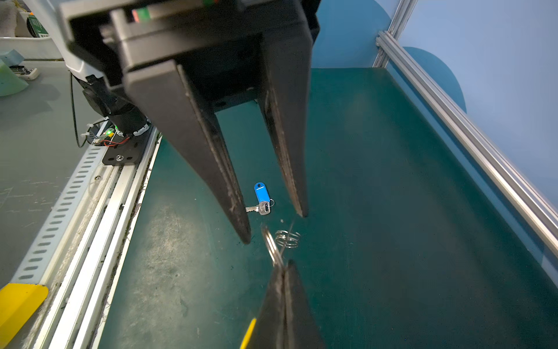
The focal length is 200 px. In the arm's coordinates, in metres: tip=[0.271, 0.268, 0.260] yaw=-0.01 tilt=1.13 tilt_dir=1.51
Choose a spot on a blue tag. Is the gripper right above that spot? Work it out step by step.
Blue tag: pixel (260, 188)
Spot straight below the gripper: (262, 304)
Error right in the image ≈ -0.012 m
Error up in the image ≈ 0.181 m
Image right, in the arm's axes = (cos(yaw), sin(yaw)) = (cos(-0.01), sin(-0.01)) = (1.000, -0.010)
Image up, in the arm's axes = (-sin(yaw), cos(yaw)) = (0.010, 1.000)
Move = error right × image right + error up × image up = -0.012 × (1.000, -0.010) + 0.181 × (0.010, 1.000) = (-0.010, 0.181) m
New position = tip + move = (0.271, 0.268) + (-0.010, 0.181) = (0.261, 0.449) m
Distance to move = √((-0.010)² + 0.181²) = 0.181 m
Lined up (within 0.02 m)? 0.181 ≥ 0.02, so no
